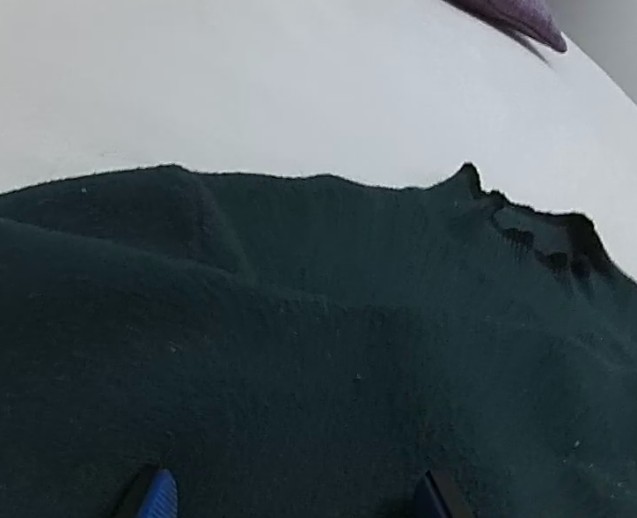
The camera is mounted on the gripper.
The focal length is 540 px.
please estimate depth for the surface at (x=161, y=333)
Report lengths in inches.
Roughly 4 in.

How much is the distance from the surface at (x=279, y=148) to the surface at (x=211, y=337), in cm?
Roughly 10 cm.

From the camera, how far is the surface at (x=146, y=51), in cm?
Roughly 20 cm.

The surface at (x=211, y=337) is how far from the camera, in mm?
Roughly 109 mm.

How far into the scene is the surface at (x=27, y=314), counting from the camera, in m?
Roughly 0.09 m.

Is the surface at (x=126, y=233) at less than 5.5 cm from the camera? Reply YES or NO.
NO.

